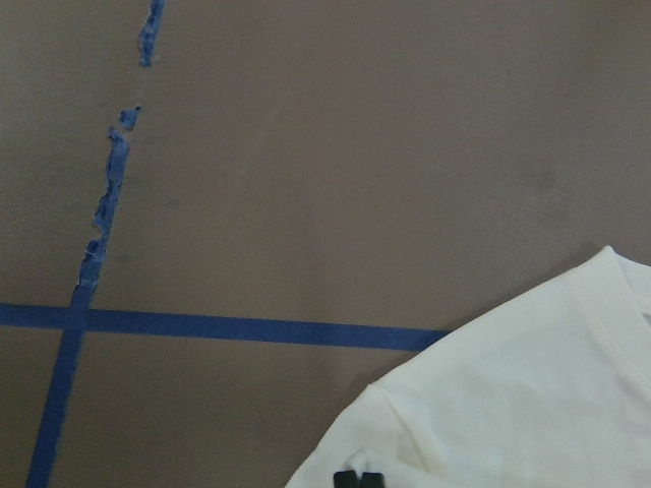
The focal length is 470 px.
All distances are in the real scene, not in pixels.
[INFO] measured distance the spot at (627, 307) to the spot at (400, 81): 0.163 m.
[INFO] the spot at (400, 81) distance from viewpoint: 0.266 m.
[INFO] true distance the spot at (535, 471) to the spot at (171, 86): 0.258 m.
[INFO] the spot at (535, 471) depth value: 0.193 m.
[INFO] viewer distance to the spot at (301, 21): 0.281 m.
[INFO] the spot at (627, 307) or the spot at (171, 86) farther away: The spot at (171, 86).
